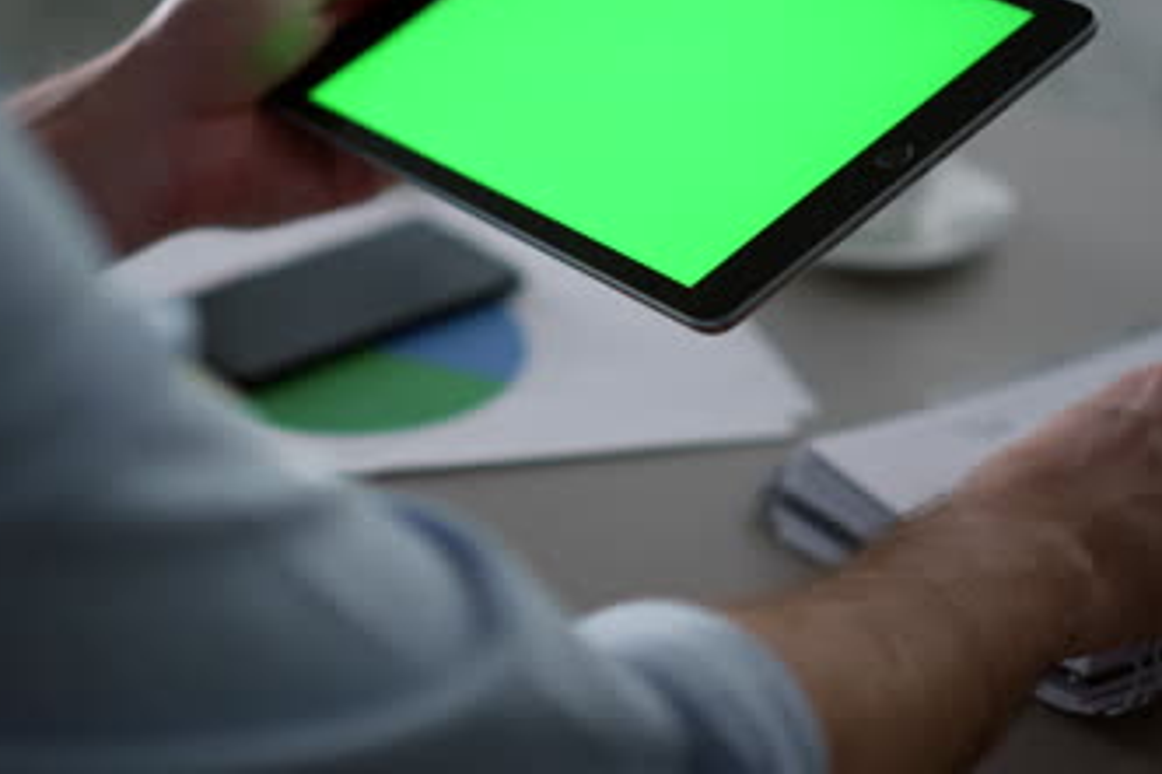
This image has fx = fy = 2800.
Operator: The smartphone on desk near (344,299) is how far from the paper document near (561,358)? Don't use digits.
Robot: Eighty-three millimetres.
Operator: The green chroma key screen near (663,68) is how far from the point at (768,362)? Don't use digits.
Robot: One hundred forty-one millimetres.
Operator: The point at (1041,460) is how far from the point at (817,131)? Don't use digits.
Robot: One hundred twenty-four millimetres.
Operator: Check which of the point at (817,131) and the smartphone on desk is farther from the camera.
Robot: The smartphone on desk.
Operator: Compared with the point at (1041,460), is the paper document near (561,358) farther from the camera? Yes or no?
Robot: Yes.
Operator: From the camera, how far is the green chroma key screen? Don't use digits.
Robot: Nine hundred twenty-four millimetres.
